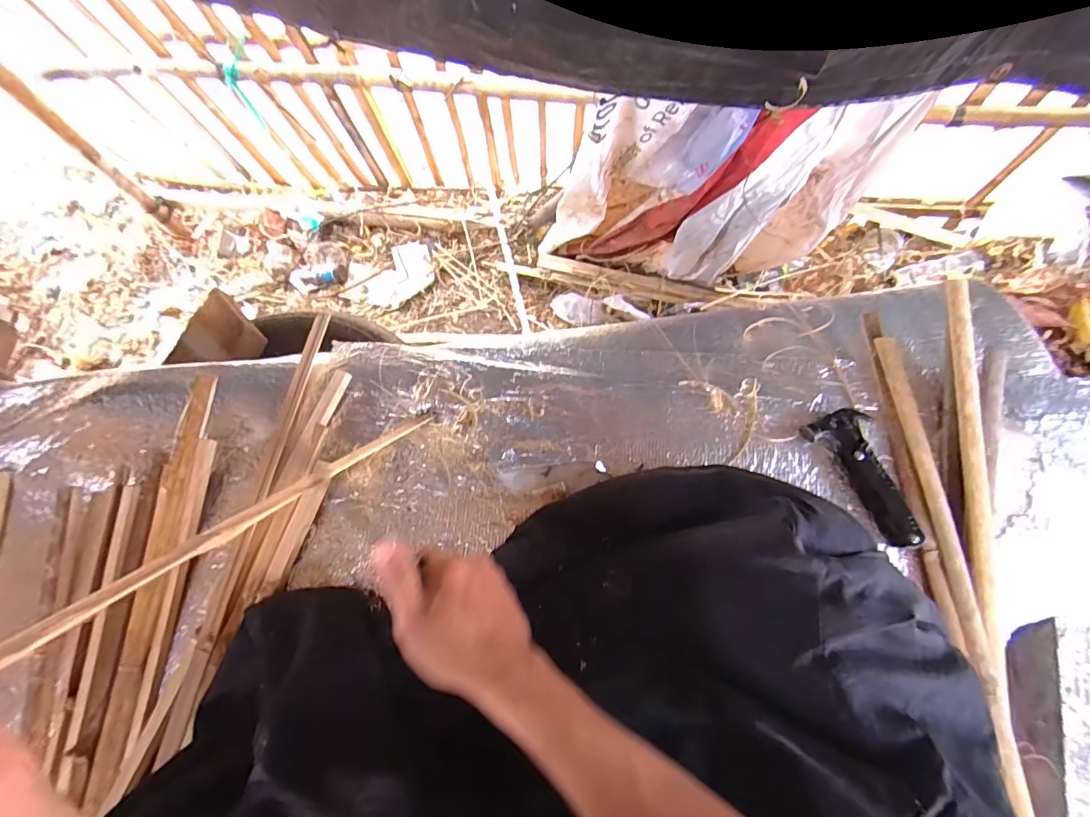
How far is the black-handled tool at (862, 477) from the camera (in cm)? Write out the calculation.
Edge pixels: (822, 415), (924, 542)
True size parallel to the image plane ~ 17.8 cm
Size in the image = sqrt((924 - 822)**2 + (542 - 415)**2) = 163 px
Focal length ~ 480 px
Depth = focal length * true size / size in the image = 480 * 17.8 / 163 = 52.4 cm
